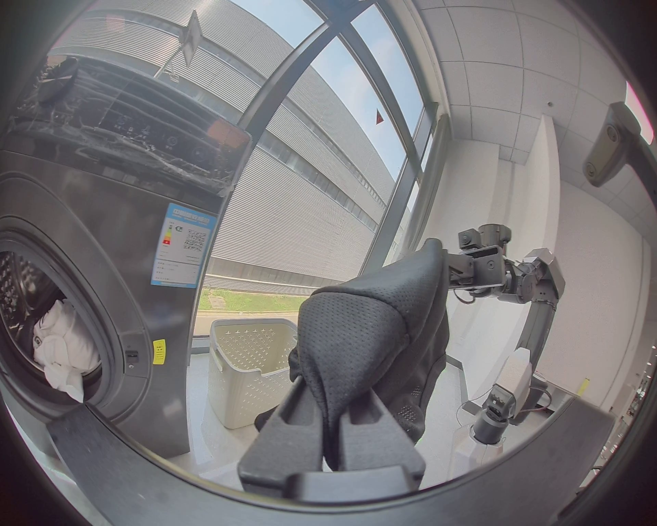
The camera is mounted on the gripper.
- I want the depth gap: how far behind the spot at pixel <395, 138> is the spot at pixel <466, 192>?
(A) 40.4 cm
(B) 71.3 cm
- (A)
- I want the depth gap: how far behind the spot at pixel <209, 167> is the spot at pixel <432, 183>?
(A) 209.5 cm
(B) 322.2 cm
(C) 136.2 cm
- (C)
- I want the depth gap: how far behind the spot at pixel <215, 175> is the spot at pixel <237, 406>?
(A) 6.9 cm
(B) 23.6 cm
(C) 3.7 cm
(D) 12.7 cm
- (B)
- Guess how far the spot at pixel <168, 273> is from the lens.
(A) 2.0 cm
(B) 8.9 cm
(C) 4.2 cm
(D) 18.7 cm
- (D)
